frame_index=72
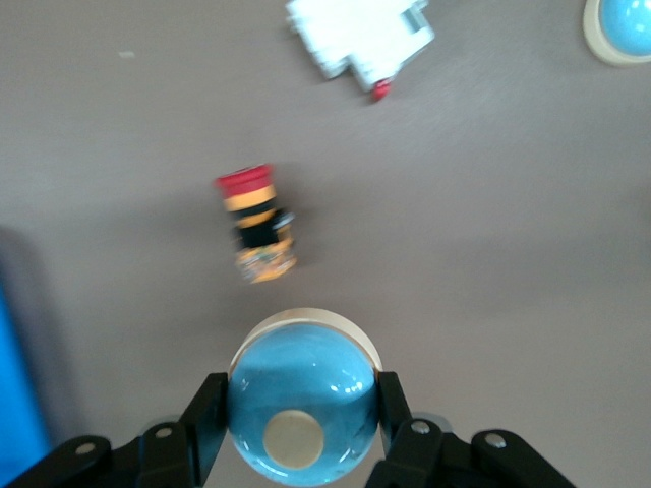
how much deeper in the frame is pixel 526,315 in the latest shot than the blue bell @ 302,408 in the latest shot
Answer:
About 176 millimeters.
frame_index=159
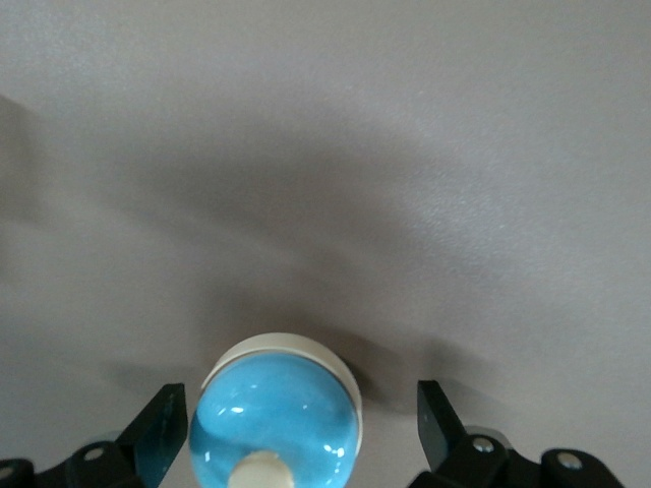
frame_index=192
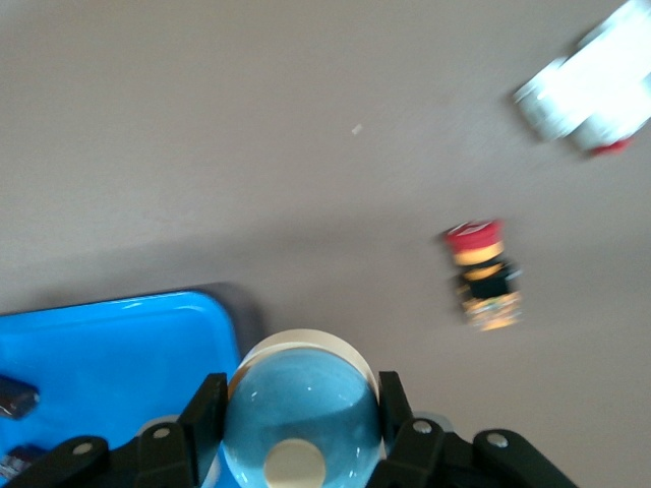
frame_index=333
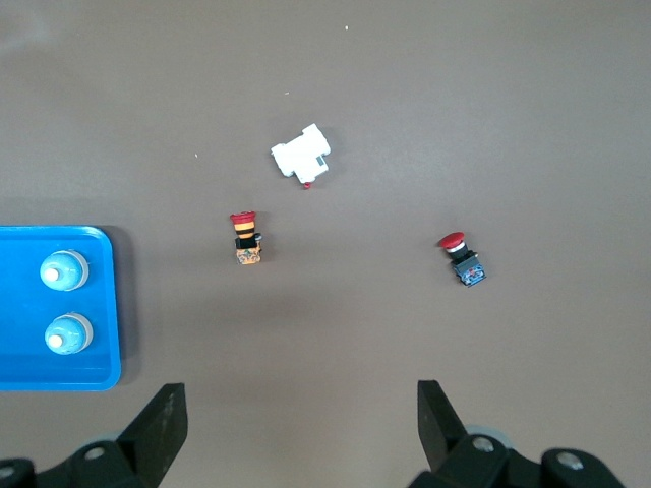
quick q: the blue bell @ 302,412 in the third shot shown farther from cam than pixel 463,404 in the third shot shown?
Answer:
No.
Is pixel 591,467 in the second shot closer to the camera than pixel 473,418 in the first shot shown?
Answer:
Yes.
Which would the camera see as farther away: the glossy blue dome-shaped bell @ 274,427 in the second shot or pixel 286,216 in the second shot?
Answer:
Pixel 286,216 in the second shot.
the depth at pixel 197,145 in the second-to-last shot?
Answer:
About 337 millimeters.
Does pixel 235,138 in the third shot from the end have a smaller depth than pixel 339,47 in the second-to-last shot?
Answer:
Yes.
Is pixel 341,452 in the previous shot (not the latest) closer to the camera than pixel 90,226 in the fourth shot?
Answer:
Yes.
